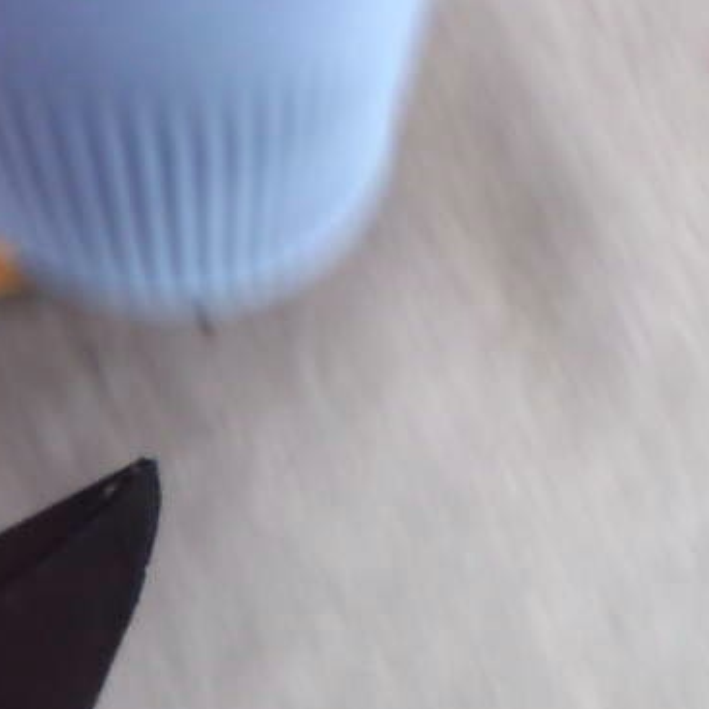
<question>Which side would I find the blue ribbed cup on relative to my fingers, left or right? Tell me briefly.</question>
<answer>Left!</answer>
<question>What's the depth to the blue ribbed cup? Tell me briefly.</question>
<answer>97 mm.</answer>
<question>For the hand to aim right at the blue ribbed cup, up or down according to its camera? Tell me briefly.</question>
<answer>Up, as the camera sees it.</answer>
